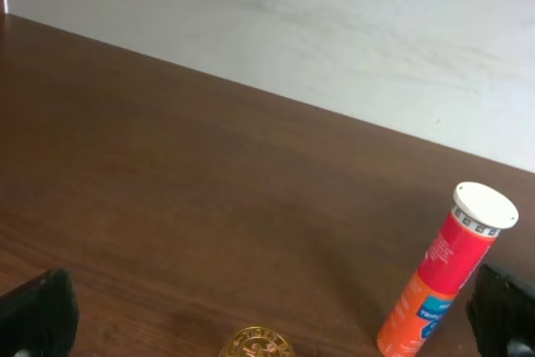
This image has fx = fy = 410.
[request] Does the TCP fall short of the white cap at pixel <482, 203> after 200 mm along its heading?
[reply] nope
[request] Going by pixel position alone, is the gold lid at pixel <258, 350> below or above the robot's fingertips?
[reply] below
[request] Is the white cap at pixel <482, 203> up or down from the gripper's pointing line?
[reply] down
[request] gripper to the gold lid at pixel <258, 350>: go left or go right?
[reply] left
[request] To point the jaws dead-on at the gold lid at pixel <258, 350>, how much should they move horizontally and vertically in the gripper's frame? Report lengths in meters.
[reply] left by 0.012 m and down by 0.161 m
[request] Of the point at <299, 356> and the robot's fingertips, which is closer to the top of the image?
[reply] the robot's fingertips
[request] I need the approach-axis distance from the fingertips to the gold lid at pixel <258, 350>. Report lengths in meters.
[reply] 0.105 m
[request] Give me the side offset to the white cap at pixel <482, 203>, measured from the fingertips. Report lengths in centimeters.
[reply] right by 10.8 cm
